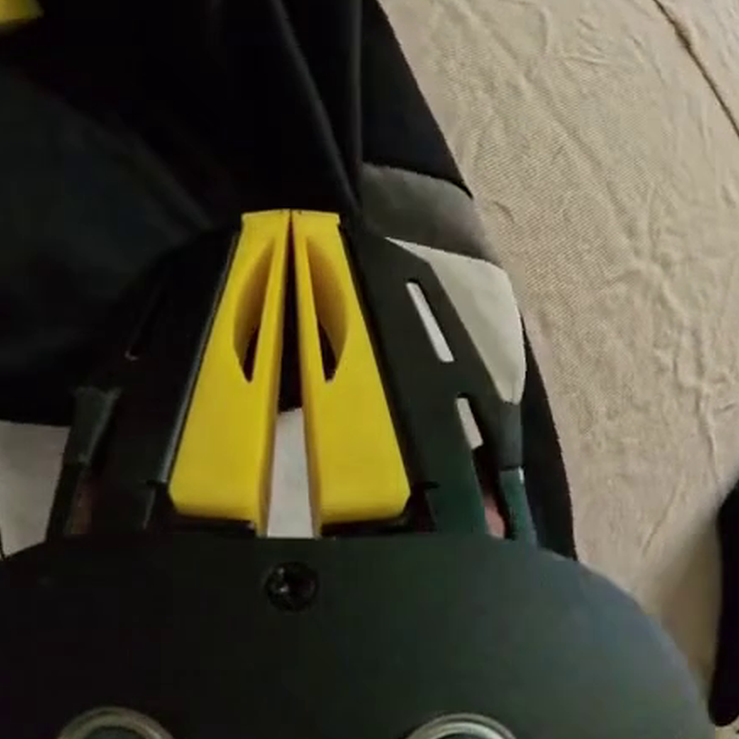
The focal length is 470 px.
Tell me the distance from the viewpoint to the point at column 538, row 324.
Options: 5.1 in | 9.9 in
9.9 in

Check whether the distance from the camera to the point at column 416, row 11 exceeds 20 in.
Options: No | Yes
No

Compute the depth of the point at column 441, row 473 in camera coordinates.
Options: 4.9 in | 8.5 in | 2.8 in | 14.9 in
2.8 in

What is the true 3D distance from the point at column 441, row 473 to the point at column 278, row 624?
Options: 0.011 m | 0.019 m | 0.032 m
0.032 m

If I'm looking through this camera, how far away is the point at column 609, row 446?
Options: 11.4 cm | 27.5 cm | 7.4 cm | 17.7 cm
27.5 cm

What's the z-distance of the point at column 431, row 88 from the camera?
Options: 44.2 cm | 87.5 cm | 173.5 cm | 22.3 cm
22.3 cm

